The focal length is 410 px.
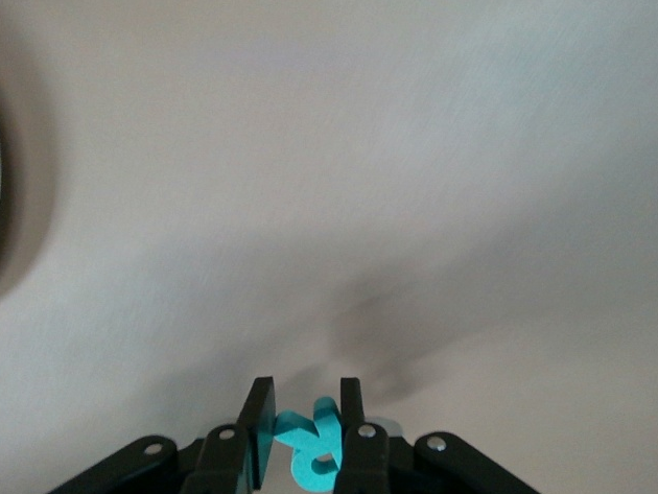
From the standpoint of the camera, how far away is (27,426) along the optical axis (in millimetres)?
225

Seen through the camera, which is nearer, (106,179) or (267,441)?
(267,441)

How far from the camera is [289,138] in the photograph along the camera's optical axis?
0.196 meters

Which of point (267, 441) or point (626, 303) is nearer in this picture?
point (267, 441)

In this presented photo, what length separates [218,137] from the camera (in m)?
0.198

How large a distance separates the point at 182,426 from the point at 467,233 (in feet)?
0.593

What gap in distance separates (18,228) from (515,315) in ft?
0.848

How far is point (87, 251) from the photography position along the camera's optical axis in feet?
0.690

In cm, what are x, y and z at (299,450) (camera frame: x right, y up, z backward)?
(-1.1, -7.7, -15.1)

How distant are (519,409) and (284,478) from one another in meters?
0.129

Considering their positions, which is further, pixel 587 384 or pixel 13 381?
pixel 13 381

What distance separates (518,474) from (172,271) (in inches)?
8.14

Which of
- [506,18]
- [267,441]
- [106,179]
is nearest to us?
[267,441]

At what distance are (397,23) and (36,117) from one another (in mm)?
185

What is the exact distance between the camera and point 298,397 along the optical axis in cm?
21.0

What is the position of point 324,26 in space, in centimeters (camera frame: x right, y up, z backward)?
(-0.2, 10.3, -18.9)

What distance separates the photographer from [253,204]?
20.1 cm

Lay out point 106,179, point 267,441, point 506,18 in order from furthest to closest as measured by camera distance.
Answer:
point 106,179 → point 506,18 → point 267,441

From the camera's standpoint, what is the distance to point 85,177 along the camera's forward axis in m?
0.206

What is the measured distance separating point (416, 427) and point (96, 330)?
0.176m

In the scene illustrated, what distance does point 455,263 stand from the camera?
0.643ft

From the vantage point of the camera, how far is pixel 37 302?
0.708 feet

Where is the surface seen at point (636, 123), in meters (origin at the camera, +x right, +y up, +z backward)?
(0.141, 0.056, -0.182)
